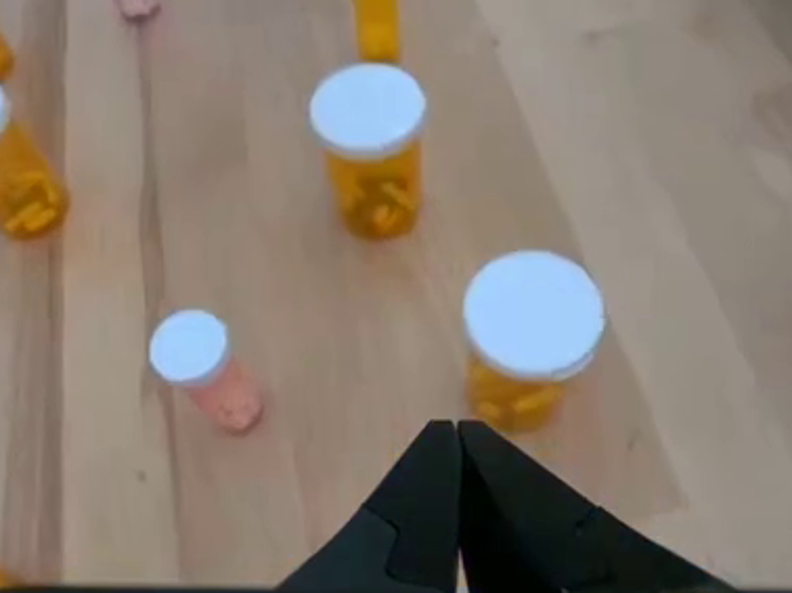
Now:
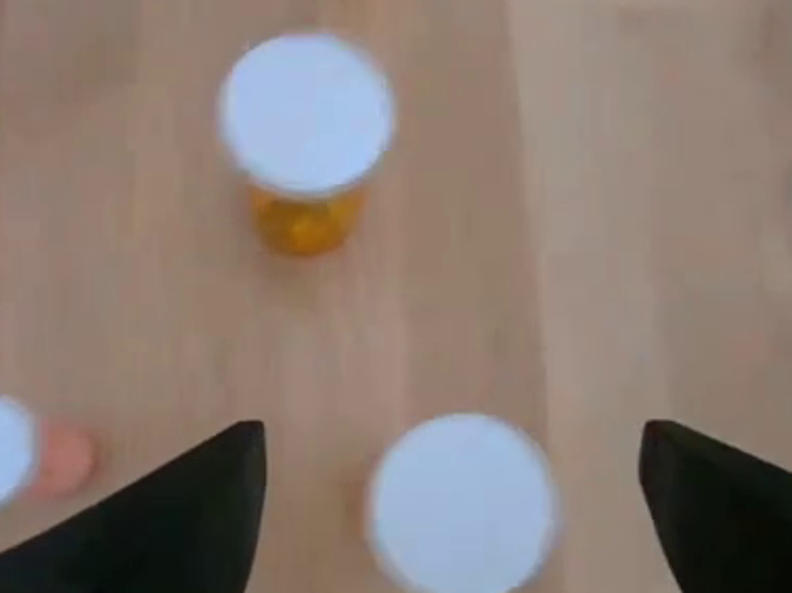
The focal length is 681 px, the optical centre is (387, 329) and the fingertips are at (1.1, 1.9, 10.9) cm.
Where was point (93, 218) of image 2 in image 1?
[232, 246]
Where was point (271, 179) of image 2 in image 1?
[351, 146]
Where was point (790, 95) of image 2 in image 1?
[736, 53]
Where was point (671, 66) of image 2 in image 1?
[635, 59]
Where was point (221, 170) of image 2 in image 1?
[313, 194]
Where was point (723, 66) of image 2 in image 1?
[676, 48]
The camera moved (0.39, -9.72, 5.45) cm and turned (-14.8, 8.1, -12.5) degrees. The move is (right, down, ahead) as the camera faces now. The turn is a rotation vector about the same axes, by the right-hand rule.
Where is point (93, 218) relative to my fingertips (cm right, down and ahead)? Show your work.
In image 1: (232, 246)
Lens distortion: small
Corrected for the turn = (232, 246) rotated by (14.8, -8.1, 12.5) degrees = (156, 2)
Shift in y = 2 - 218 = -216 px
Pixels from centre = 2 - 329 = -327 px
Depth = (focal length * move down - pixels from centre * move ahead) / shift = (681 * (-9.72) - (-327) * 5.45) / (-216) = (-6619.32 - (-1782.15)) / (-216) = -4837.17 / (-216) = 22.4 cm
Right of the camera = (x - centre x) * depth / focal length = (93 - 387) * 22.4 / 681 = -9.7 cm
Down from the camera = (y - centre y) * depth / focal length = (218 - 329) * 22.4 / 681 = -3.7 cm
Offset = (right, down, depth) - fingertips = (-9.7, -3.7, 22.4) - (1.1, 1.9, 10.9) = (-10.8, -5.6, 11.5) cm
Would closing now pinch that exact spot? no
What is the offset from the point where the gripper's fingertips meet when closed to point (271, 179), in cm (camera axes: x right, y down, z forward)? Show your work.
In image 1: (351, 146)
Lens distortion: small
Corrected for the turn = (351, 146) rotated by (14.8, -8.1, 12.5) degrees = (311, -80)
Shift in y = -80 - 179 = -259 px
Pixels from centre = -80 - 329 = -409 px
Depth = (focal length * move down - pixels from centre * move ahead) / shift = (681 * (-9.72) - (-409) * 5.45) / (-259) = (-6619.32 - (-2229.05)) / (-259) = -4390.27 / (-259) = 17.0 cm
Right of the camera = (x - centre x) * depth / focal length = (271 - 387) * 17.0 / 681 = -2.9 cm
Down from the camera = (y - centre y) * depth / focal length = (179 - 329) * 17.0 / 681 = -3.7 cm
Offset = (right, down, depth) - fingertips = (-2.9, -3.7, 17.0) - (1.1, 1.9, 10.9) = (-4.0, -5.6, 6.1) cm
Would closing now pinch that exact spot? no
